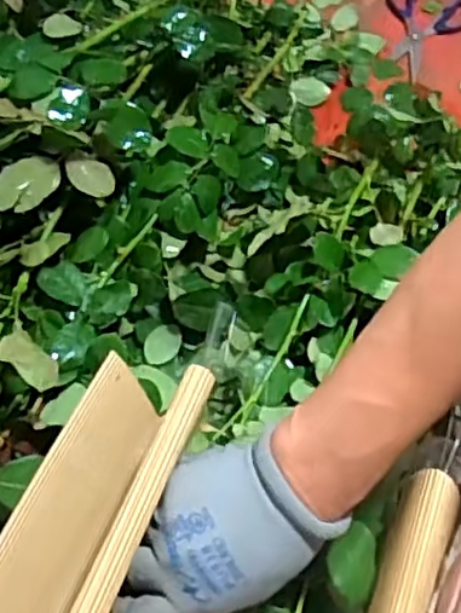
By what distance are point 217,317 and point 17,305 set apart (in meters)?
0.17

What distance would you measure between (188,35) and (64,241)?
241 mm

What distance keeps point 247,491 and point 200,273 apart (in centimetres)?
27.8

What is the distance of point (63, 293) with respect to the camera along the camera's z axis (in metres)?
0.58

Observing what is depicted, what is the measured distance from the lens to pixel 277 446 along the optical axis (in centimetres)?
44.6

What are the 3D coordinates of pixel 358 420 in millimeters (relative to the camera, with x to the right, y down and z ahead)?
(70, 61, 420)

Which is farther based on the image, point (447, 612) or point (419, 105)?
point (419, 105)

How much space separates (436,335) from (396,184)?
0.29m

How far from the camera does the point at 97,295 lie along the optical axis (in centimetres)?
60.3

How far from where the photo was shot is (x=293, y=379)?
566 millimetres

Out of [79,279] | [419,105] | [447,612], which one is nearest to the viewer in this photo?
[447,612]

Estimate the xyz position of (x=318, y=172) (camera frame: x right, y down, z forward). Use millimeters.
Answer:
(83, -128, 684)

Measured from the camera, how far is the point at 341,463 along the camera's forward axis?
1.399 feet

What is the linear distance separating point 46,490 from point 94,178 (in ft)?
0.80

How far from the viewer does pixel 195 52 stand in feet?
2.24

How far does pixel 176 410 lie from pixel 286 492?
81 mm

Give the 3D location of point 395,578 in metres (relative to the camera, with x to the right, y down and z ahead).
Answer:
(0.096, 0.157, 0.461)

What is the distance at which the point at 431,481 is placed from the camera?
1.489ft

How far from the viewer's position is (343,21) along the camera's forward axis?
2.848 feet

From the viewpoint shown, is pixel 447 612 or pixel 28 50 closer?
pixel 447 612

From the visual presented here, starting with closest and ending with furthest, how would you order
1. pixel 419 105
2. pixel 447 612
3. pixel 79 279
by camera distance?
pixel 447 612, pixel 79 279, pixel 419 105

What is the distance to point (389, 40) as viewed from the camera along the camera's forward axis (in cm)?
86.7
